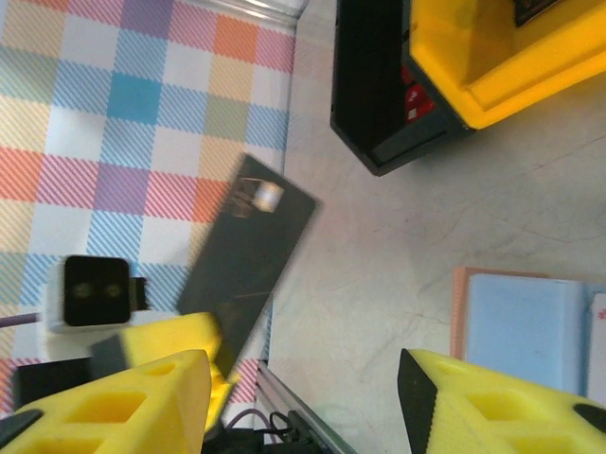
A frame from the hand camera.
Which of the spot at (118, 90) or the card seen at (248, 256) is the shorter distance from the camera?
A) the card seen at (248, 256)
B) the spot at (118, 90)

A)

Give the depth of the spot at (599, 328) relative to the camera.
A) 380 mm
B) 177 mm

B)

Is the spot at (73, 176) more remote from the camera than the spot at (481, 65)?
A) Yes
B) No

A)

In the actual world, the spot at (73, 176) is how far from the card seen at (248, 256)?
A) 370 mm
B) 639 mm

B)

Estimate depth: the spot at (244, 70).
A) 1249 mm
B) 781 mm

B)

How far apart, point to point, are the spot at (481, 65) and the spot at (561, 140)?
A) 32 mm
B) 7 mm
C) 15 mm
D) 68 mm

D)

